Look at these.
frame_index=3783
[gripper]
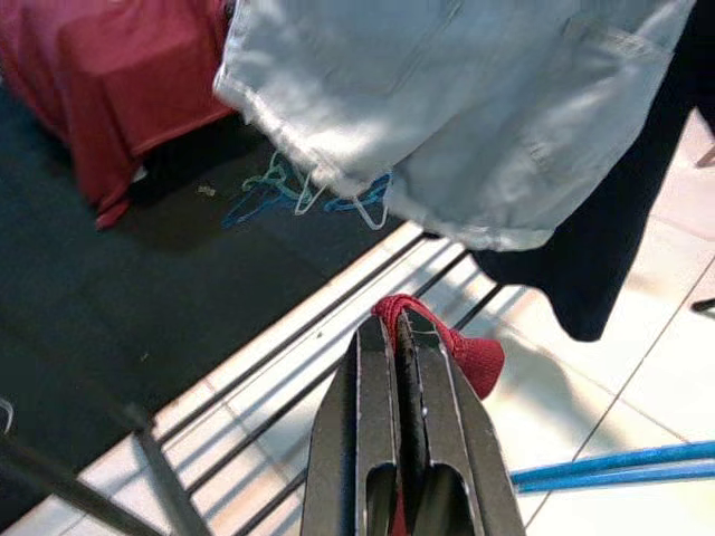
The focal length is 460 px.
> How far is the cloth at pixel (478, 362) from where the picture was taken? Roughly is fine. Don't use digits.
eleven centimetres
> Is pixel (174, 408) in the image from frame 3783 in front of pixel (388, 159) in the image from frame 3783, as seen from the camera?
no
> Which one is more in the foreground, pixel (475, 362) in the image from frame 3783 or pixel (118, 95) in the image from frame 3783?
pixel (475, 362) in the image from frame 3783
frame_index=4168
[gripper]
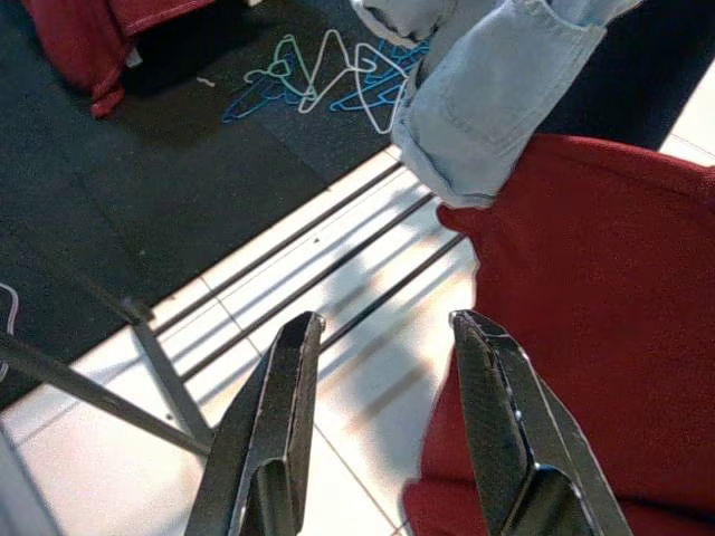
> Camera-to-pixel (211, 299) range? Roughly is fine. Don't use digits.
ninety-eight centimetres
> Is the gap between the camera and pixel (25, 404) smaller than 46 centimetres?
no
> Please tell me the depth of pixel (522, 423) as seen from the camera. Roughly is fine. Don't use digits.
seven centimetres
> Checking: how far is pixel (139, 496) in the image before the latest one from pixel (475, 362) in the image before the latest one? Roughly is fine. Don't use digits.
ninety-four centimetres
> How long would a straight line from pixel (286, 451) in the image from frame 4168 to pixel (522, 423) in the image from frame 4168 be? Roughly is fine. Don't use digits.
four centimetres
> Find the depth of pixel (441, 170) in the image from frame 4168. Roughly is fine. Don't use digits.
forty-one centimetres
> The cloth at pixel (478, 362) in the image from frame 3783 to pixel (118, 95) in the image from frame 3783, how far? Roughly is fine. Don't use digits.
one hundred thirty-four centimetres
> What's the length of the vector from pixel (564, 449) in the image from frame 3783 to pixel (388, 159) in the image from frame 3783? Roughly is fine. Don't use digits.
seventy centimetres
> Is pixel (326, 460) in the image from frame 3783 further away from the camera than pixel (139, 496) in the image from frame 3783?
no
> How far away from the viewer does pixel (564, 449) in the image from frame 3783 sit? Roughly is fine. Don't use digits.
eighty-three centimetres
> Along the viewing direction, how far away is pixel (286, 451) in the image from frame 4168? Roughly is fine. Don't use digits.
seven centimetres
